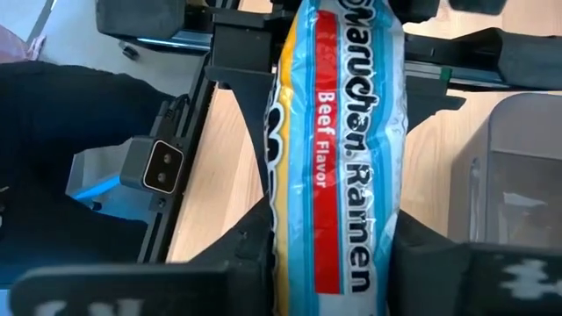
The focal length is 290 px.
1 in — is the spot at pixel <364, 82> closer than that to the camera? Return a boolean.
False
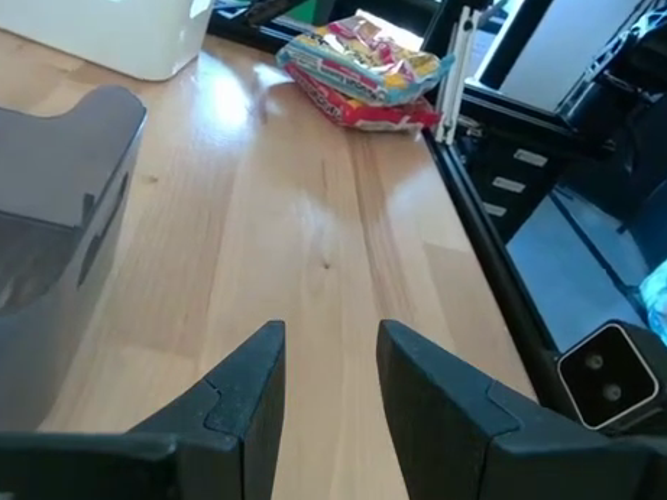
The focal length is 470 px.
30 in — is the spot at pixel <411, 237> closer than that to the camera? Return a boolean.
True
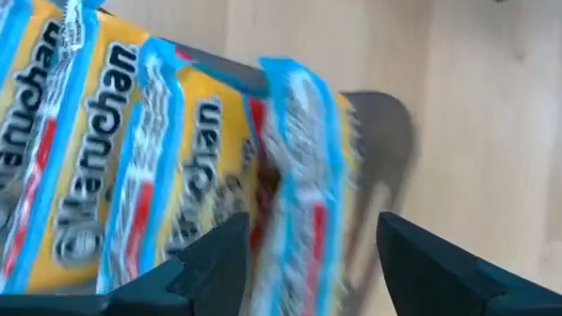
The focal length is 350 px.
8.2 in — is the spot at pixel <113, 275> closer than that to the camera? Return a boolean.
True
